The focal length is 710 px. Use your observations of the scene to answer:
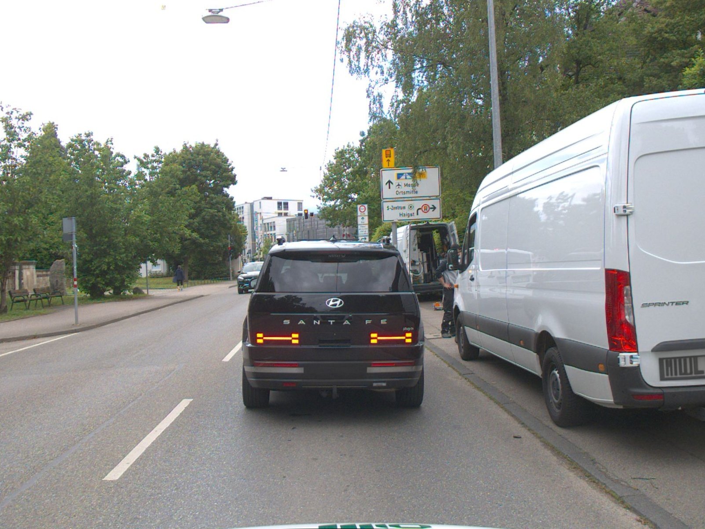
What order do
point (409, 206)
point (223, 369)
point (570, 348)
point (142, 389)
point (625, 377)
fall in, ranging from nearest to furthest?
1. point (625, 377)
2. point (570, 348)
3. point (142, 389)
4. point (223, 369)
5. point (409, 206)

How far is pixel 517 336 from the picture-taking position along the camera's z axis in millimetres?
7817

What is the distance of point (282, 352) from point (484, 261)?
12.9 ft

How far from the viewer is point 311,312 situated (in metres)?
6.62

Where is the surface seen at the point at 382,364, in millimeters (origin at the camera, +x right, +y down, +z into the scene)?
(278, 893, 6679)

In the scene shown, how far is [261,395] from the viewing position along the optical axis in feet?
24.0

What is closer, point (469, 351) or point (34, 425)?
point (34, 425)

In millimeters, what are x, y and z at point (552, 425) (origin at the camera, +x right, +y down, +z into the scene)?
(1825, 1401, 6556)

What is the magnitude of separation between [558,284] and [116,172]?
30.9 m

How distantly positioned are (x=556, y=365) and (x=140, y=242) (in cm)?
3463

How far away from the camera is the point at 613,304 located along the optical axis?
528cm

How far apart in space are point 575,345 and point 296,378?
2.50 meters

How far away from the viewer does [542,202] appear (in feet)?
22.8

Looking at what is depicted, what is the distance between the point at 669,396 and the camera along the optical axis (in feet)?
16.5

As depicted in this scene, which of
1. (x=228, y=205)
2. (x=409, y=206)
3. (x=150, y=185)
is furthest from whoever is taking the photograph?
(x=228, y=205)

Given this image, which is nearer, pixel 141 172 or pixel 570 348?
pixel 570 348

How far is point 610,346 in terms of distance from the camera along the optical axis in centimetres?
535

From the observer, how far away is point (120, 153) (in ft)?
118

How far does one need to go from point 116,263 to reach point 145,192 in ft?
14.7

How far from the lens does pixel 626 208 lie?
514 cm

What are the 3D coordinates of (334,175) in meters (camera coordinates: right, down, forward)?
(-1.62, -7.59, 63.70)

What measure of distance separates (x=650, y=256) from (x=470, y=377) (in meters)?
4.63
